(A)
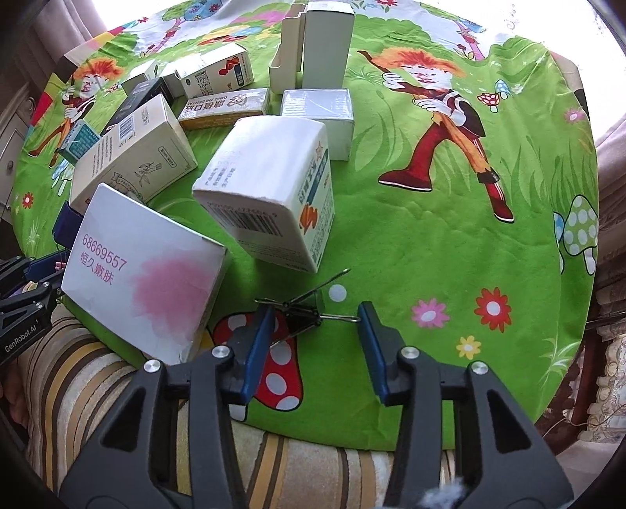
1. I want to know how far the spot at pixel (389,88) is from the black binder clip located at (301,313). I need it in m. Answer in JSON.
{"value_m": 0.220}
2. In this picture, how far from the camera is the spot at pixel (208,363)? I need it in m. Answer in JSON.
{"value_m": 0.068}
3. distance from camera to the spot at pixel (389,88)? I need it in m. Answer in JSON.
{"value_m": 0.195}
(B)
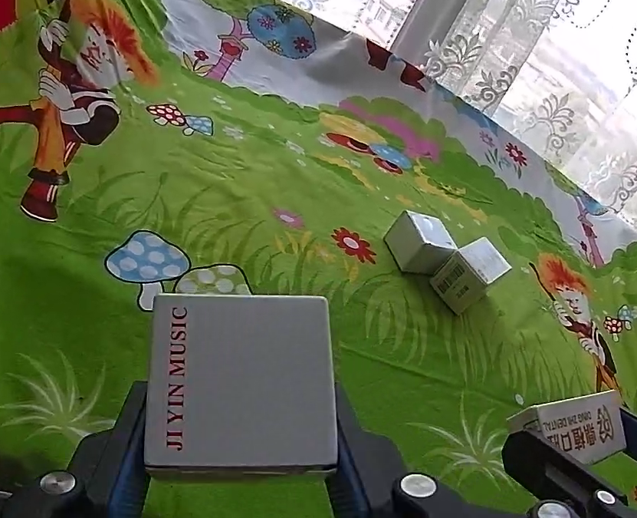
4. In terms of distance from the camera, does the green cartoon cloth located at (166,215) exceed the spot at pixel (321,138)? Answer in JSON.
{"value": false}
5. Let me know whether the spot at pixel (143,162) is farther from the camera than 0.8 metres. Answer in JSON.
{"value": false}
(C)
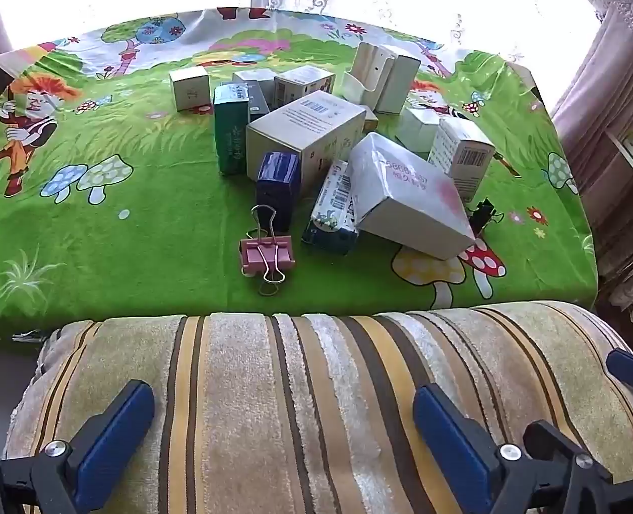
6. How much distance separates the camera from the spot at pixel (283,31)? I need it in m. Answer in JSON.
{"value_m": 0.483}
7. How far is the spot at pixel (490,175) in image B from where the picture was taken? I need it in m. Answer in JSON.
{"value_m": 0.628}
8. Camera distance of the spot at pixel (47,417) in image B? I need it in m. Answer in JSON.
{"value_m": 0.183}
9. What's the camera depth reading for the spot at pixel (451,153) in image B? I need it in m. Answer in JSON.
{"value_m": 0.613}
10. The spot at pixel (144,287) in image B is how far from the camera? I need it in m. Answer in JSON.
{"value_m": 0.258}
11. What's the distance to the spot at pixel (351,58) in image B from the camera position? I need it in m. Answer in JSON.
{"value_m": 0.612}
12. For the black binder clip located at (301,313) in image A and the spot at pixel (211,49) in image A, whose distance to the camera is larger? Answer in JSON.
{"value": "spot at pixel (211,49) in image A"}
